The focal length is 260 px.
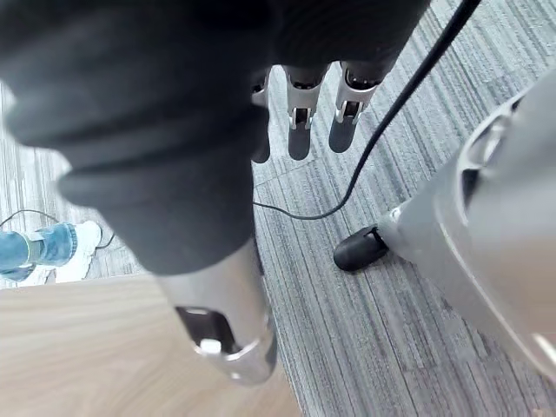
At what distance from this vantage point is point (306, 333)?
24.15 inches

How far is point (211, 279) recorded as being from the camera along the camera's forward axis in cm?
8.7

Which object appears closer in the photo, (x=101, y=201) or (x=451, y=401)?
(x=101, y=201)

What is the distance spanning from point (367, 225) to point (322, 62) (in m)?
0.568

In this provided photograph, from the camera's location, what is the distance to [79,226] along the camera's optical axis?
959mm

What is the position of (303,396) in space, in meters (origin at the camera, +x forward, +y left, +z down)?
(0.602, -0.078, 0.406)

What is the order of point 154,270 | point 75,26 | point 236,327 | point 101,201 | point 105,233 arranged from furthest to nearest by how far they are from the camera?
point 105,233
point 236,327
point 154,270
point 101,201
point 75,26

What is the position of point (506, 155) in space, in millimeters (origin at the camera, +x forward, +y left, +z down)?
(139, -126, -33)

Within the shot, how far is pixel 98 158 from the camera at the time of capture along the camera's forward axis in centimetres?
5.6

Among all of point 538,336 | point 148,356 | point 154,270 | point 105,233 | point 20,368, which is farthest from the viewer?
point 105,233

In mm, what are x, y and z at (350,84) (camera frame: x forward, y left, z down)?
(122, -38, -62)

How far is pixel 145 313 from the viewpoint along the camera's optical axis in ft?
1.184

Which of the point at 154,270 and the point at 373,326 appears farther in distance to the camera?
the point at 373,326

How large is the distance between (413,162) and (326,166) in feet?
0.609

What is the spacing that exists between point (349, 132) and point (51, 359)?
33.0cm

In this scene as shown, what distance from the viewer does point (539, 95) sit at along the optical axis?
0.126 meters

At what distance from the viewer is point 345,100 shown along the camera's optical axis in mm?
135

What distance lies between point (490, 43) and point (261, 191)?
582mm

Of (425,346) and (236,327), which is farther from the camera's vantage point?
(425,346)

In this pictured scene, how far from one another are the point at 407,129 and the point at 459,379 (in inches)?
20.07

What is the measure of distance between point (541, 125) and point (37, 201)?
1419 mm

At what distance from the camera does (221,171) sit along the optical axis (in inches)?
2.45

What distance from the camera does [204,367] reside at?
39.7cm
